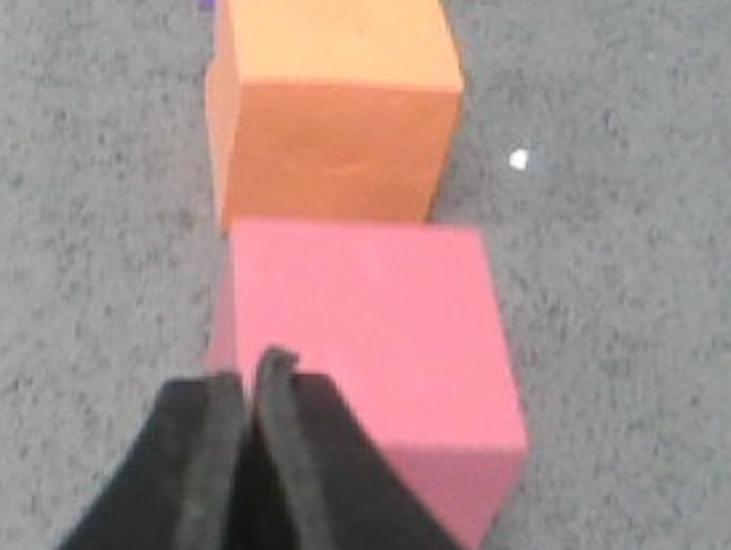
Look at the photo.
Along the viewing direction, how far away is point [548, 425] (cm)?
35.3 centimeters
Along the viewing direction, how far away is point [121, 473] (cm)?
9.8 centimeters
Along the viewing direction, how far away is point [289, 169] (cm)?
35.1 centimeters
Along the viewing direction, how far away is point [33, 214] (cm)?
36.6 centimeters
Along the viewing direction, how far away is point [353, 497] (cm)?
9.4 centimeters
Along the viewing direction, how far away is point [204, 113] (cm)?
40.5 centimeters
